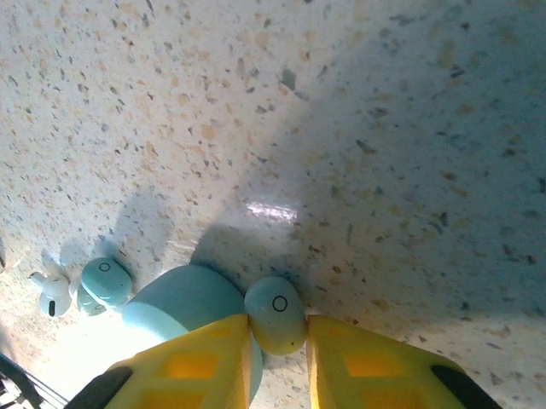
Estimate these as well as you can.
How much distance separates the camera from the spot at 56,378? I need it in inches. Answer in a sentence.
The depth of the spot at 56,378 is 12.1 in.

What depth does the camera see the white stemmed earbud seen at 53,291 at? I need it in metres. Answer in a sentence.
The camera sees the white stemmed earbud seen at 53,291 at a depth of 0.174 m.

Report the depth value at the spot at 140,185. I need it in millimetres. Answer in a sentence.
Measured from the camera, the spot at 140,185 is 110 mm away.

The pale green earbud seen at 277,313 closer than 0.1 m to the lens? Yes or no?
yes

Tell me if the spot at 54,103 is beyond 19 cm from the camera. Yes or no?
no

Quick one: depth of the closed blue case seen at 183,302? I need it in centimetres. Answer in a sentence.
Along the camera's viewing axis, the closed blue case seen at 183,302 is 9.6 cm out.

